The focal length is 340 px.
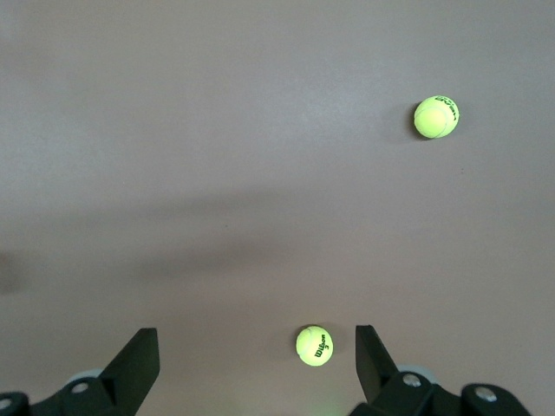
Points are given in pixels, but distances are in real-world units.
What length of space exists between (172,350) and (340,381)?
0.340 metres

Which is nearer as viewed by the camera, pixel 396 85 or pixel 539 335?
pixel 396 85

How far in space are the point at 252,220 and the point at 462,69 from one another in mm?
442

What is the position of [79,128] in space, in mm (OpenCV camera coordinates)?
(-352, -142, 585)

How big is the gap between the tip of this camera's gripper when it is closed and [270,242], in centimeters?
45.4

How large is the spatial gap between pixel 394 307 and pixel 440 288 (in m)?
0.094

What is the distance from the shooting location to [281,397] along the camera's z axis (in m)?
0.674

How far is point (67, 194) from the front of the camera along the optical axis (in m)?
0.606

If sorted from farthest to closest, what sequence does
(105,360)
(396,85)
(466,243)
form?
(105,360) > (466,243) > (396,85)

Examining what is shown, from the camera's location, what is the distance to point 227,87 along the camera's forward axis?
1.869 feet

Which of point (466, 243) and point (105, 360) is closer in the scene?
point (466, 243)

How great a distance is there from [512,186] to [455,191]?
0.336ft

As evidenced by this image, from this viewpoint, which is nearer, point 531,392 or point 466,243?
point 466,243

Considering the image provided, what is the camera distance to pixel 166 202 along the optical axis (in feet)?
1.990

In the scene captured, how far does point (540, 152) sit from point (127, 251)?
76.3 cm

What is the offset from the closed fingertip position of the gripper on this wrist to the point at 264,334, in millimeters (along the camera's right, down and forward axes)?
(-19, 182, 486)

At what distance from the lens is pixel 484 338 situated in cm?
64.6

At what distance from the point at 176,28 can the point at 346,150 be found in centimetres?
35.1

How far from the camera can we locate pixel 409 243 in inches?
24.20

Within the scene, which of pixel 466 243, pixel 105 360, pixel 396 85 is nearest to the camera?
pixel 396 85

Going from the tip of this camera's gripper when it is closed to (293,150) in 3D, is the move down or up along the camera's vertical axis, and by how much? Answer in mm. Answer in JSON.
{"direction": "up", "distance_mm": 163}

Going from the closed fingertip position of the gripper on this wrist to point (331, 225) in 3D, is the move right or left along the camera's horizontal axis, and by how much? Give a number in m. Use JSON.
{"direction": "right", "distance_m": 0.105}

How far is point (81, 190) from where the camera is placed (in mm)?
604

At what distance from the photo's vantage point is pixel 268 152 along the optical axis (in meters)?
0.589

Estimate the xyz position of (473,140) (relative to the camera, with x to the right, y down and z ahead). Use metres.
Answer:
(0.337, -0.120, 0.581)

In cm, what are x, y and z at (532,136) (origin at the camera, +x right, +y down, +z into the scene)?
(43.9, -12.7, 57.7)

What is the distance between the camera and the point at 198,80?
568 millimetres
